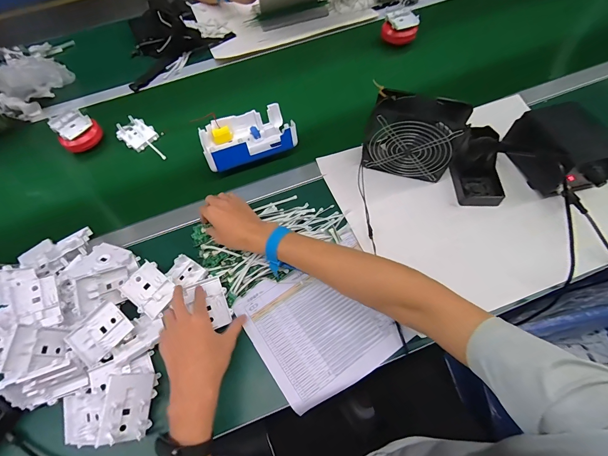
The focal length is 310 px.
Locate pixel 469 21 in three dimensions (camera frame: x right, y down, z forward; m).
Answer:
(0.633, -0.794, 1.236)

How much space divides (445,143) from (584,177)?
23.8 cm

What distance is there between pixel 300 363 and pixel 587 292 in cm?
63.9

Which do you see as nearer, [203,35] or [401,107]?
[401,107]

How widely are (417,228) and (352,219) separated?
0.144 meters

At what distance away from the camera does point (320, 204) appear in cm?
58.4

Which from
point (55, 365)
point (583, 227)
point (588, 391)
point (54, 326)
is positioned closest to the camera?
point (588, 391)

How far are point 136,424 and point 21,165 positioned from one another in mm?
794

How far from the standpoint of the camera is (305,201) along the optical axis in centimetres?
58.6

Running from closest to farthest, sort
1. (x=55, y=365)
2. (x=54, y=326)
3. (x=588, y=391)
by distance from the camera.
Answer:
(x=588, y=391)
(x=55, y=365)
(x=54, y=326)

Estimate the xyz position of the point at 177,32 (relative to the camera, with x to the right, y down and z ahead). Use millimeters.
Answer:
(-339, -518, 803)

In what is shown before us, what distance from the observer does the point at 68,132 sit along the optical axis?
0.619 m

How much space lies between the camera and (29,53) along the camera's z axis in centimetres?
80.5

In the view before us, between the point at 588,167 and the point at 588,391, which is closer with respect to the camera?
the point at 588,391

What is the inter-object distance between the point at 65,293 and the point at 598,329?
109.6cm

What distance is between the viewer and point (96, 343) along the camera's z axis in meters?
0.429

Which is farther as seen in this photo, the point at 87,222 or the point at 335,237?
the point at 87,222

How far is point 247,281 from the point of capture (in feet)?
1.654

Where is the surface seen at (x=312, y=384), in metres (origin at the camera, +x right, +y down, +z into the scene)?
(0.010, 0.226, 0.440)

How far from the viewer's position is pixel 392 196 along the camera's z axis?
2.024ft

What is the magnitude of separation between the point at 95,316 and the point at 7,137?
0.629 m

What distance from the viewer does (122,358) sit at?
428 mm

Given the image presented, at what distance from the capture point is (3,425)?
0.402m
